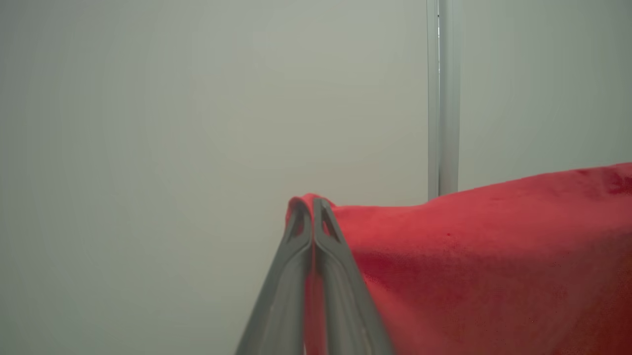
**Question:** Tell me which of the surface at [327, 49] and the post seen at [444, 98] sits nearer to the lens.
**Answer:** The surface at [327, 49].

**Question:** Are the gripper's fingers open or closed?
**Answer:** The gripper's fingers are closed together at the tips.

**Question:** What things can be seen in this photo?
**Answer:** Gripper fingers, cloth, a pale wall and a vertical strip

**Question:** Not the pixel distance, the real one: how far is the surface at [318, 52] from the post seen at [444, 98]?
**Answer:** 29.2 cm.

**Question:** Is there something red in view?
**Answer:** Yes, there is.

